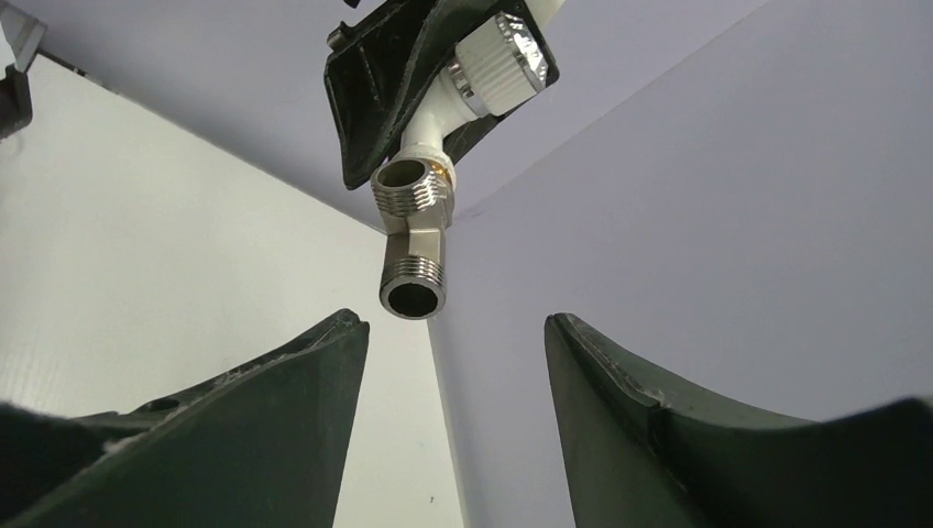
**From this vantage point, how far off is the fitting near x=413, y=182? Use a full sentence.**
In this image, the depth of the fitting near x=413, y=182 is roughly 16.7 cm.

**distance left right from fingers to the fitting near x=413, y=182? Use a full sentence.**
For the fingers to line up with the fitting near x=413, y=182, the hand should shift 1.5 cm left.

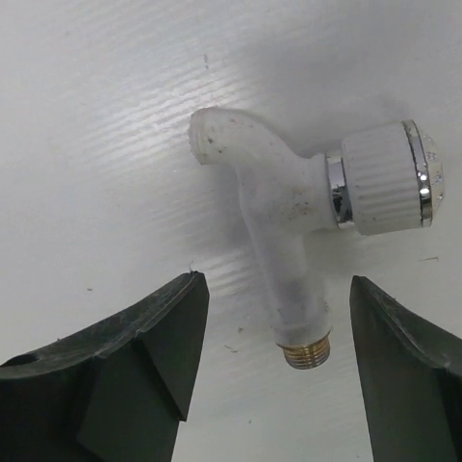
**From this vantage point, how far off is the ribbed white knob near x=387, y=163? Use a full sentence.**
In this image, the depth of the ribbed white knob near x=387, y=163 is roughly 13.2 cm.

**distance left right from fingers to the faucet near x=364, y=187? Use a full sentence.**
For the fingers to line up with the faucet near x=364, y=187, the hand should shift 2.9 cm right.

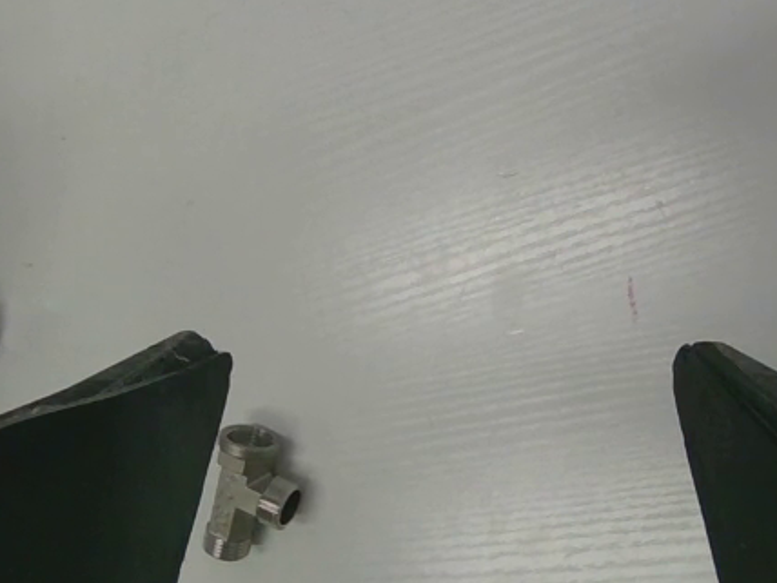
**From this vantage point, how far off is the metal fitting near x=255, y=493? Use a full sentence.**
In this image, the depth of the metal fitting near x=255, y=493 is roughly 32.4 cm.

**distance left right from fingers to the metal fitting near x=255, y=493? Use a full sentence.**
For the fingers to line up with the metal fitting near x=255, y=493, the hand should shift 8.3 cm left.

